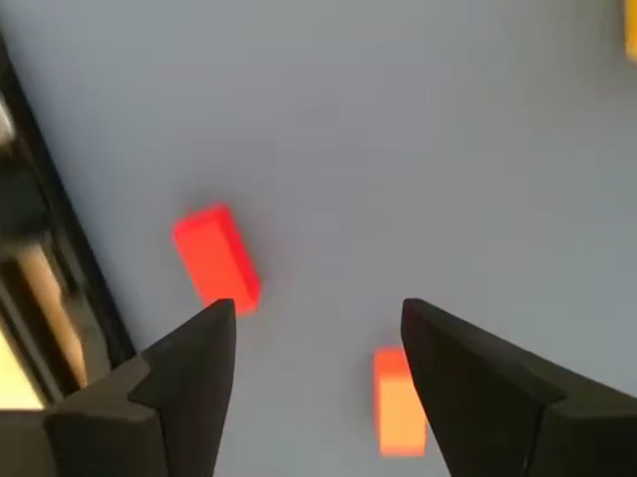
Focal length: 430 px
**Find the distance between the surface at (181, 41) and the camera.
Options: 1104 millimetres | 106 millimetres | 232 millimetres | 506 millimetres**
232 millimetres

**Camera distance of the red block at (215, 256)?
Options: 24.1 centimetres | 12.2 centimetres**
24.1 centimetres

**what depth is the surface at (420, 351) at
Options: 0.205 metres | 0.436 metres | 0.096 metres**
0.096 metres

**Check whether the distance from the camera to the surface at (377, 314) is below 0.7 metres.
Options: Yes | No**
Yes

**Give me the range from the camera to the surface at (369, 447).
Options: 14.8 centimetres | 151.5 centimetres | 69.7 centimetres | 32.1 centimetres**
32.1 centimetres

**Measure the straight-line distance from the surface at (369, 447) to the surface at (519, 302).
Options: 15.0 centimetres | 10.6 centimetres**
15.0 centimetres

